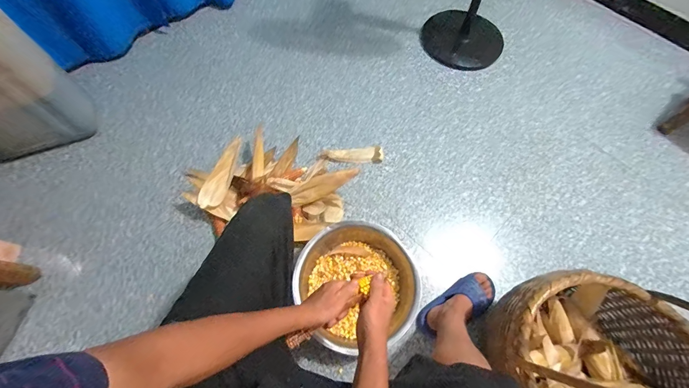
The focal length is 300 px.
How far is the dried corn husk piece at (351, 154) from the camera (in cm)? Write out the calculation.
Edges: (318, 155), (383, 154)
Actual size ~ 22.9 cm
Size in the image = sqrt((383 - 318)**2 + (155 - 154)**2) = 65 px
Distance = focal length * actual size / size in the image = 300 * 22.9 / 65 = 105.7 cm
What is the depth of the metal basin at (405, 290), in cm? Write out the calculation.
Edges: (356, 220), (356, 356)
Actual size ~ 37.5 cm
Size in the image = 356 - 220 = 136 px
Distance = focal length * actual size / size in the image = 300 * 37.5 / 136 = 82.7 cm
